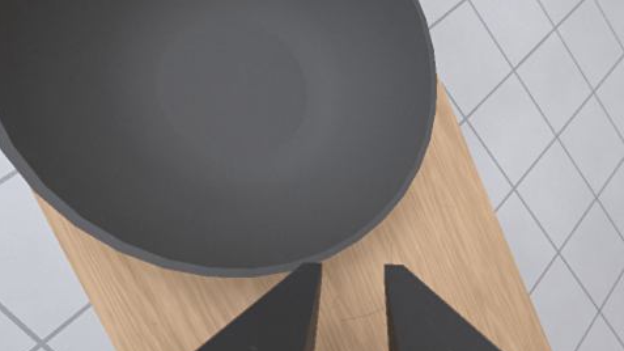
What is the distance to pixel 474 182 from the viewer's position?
22.7cm

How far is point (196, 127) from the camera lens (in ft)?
0.58

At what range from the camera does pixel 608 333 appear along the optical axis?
9.97 inches

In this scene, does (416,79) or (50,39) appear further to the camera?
(416,79)

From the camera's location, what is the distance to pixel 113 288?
0.541ft

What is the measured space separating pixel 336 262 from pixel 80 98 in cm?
12.7

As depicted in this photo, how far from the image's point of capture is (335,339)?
7.49 inches

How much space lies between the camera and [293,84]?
7.63 inches

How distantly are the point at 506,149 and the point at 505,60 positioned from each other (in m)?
0.06

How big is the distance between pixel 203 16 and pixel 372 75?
8.1cm

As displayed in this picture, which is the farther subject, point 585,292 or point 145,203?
point 585,292

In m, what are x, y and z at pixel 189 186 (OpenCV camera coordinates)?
(-0.050, 0.005, 0.168)

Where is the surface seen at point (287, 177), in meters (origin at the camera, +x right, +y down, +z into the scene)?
(-0.011, 0.001, 0.184)

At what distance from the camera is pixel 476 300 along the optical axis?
0.22 metres

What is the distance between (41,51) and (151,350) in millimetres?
118

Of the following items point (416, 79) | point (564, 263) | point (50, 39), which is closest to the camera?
point (50, 39)

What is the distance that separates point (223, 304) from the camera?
0.579ft
